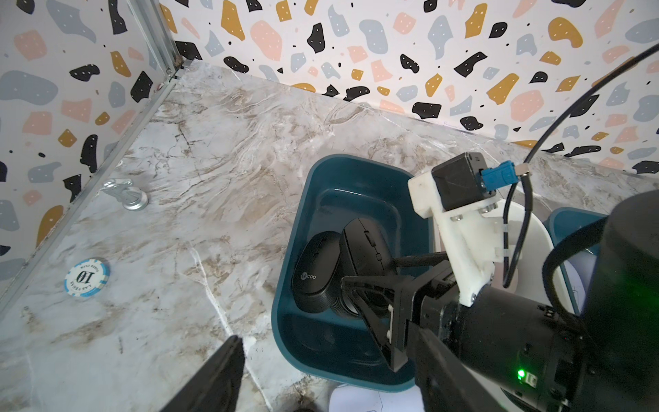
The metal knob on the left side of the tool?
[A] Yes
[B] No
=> [A]
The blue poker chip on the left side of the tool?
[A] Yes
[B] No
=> [A]
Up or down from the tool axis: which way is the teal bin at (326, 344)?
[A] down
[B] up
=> [A]
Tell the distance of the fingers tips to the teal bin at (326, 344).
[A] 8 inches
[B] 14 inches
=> [A]
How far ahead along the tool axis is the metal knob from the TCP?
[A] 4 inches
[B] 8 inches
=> [B]
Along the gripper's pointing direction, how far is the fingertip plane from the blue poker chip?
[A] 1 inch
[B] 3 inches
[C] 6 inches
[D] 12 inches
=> [C]
